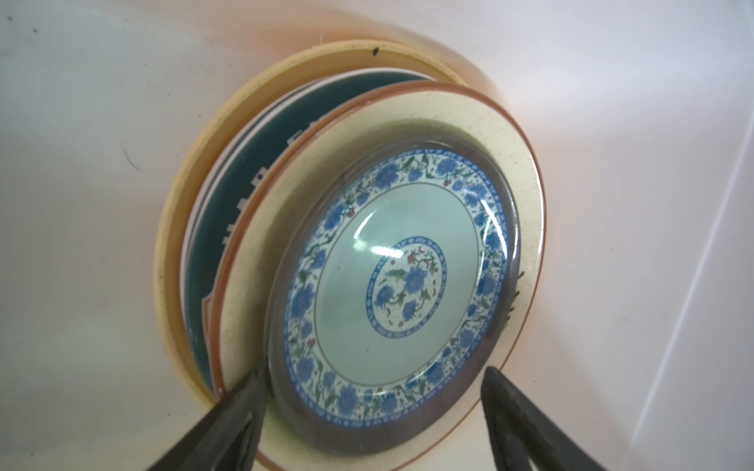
Q1. If this photo were printed across a two-page spread, which page would the cream plate at pixel (522, 195) be on, left or right?
A1. Right.

Q2. Which way, right or left, should you tell someone standing behind the camera and facing the same way to turn so the cream plate at pixel (522, 195) is straight ahead?
A2. Right.

Q3. The yellow plate at pixel (175, 228) should sit in the middle of the final image. Adding canvas is not allowed, only trimming: which side, left or right?
A3. Right.

